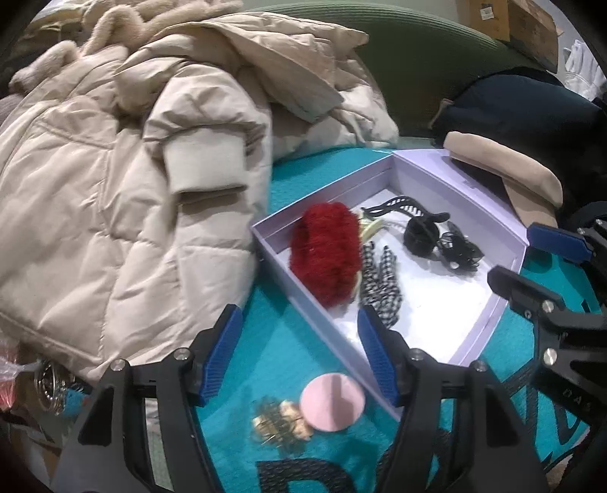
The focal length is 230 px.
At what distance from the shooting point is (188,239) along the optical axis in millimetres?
186

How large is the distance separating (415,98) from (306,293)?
0.51m

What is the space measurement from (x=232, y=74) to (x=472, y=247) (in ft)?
1.20

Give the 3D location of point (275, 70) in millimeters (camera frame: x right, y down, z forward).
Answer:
(-29, -212, 225)

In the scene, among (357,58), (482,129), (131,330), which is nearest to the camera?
(131,330)

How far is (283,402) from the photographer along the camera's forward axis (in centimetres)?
15.9

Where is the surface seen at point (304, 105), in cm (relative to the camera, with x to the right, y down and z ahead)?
(0.6, -18.3, 27.0)

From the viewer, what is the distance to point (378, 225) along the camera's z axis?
0.28 metres

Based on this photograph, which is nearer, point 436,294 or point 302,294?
point 302,294

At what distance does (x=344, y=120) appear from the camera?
33.7 cm

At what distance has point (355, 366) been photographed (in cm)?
17.0

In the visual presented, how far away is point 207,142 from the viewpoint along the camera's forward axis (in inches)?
7.26

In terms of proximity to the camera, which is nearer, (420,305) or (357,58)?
(420,305)

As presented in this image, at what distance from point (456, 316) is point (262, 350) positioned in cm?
20.2

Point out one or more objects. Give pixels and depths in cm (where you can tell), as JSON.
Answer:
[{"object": "beige cap", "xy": [512, 178]}, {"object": "wristwatch", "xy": [49, 383]}, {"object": "lilac box", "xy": [489, 326], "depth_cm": 14.3}, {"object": "pink round puff", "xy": [332, 406], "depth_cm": 15.0}, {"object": "fluffy red scrunchie", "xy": [326, 254], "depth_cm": 19.4}, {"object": "checked scrunchie", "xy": [379, 284], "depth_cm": 21.1}]

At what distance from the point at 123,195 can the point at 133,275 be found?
7.7 centimetres

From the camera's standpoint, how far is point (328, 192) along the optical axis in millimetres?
265

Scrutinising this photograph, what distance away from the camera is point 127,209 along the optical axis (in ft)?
0.56
